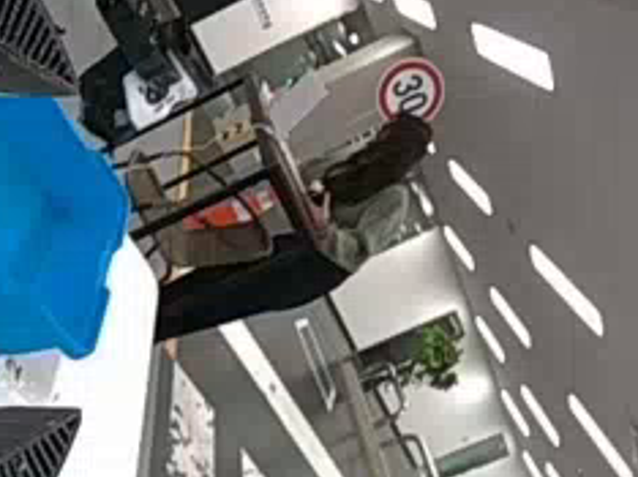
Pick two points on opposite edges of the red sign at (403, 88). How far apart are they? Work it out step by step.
True size: about 39.4 cm
Edge pixels: (380, 88), (443, 88)
Size in the image = 443 - 380 = 63 px
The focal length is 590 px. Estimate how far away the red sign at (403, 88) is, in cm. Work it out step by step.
Distance from the camera = focal length * true size / size in the image = 590 * 39.4 / 63 = 369.0 cm
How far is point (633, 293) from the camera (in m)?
3.967
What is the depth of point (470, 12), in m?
4.425
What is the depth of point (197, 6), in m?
6.782
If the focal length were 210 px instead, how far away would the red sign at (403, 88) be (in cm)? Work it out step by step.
Distance from the camera = focal length * true size / size in the image = 210 * 39.4 / 63 = 131.3 cm
